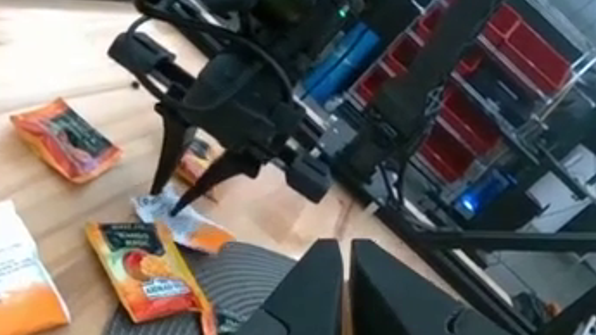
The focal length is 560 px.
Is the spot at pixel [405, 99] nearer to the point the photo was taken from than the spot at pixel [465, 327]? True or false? False
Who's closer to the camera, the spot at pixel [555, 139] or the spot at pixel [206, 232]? spot at pixel [206, 232]
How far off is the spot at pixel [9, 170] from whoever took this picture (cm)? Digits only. 34.4
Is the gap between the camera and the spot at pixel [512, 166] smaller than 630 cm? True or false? True
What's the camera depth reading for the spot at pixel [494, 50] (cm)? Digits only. 442.1
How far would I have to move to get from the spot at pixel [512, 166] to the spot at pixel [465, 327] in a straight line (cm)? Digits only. 448.3
